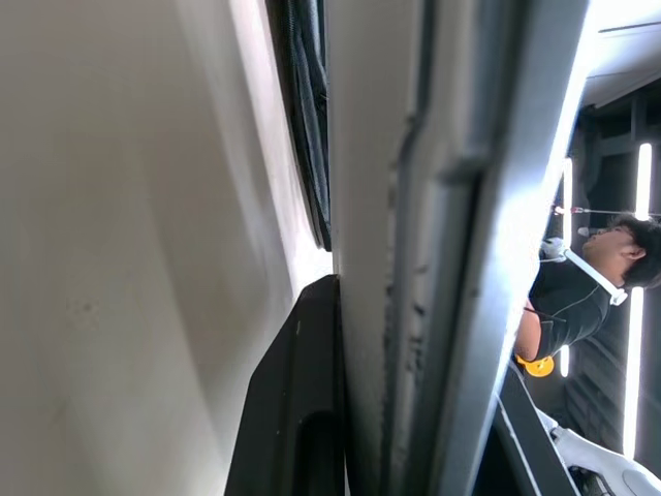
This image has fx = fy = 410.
What's the distance to the spot at pixel 255,400 from the camera position? Write numbers in words. -> Six centimetres
Depth check: is the spot at pixel 195,53 in front of the spot at pixel 331,355 from the camera's point of view? Return a boolean. -> False
Next, the distance between the spot at pixel 149,60 and the spot at pixel 135,316. Write numbers in words. -> Five centimetres
